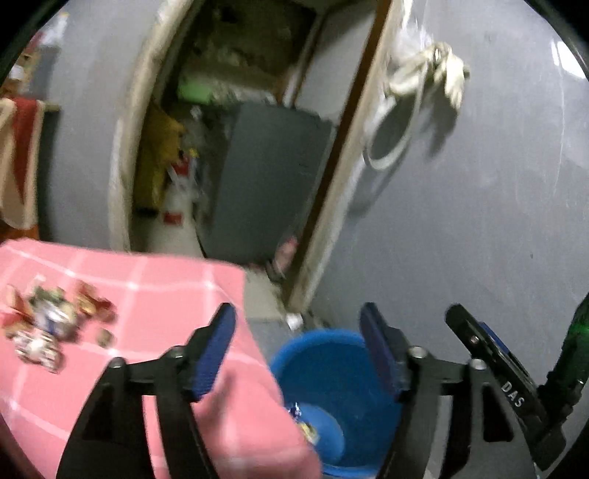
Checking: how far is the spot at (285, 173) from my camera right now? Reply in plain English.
From where the picture was taken, the spot at (285, 173) is about 1.040m away.
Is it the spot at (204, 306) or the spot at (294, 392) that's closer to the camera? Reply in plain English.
The nearer to the camera, of the spot at (204, 306) and the spot at (294, 392), is the spot at (204, 306).
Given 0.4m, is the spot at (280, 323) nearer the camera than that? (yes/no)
no
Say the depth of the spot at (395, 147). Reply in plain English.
The spot at (395, 147) has a depth from the camera of 0.675m.
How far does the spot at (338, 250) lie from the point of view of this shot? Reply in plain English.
Along the camera's viewing axis, the spot at (338, 250) is 0.906m out.
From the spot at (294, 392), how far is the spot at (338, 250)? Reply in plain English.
The distance of the spot at (294, 392) from the spot at (338, 250) is about 0.596m.
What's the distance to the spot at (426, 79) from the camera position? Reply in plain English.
The spot at (426, 79) is at a depth of 0.481m.
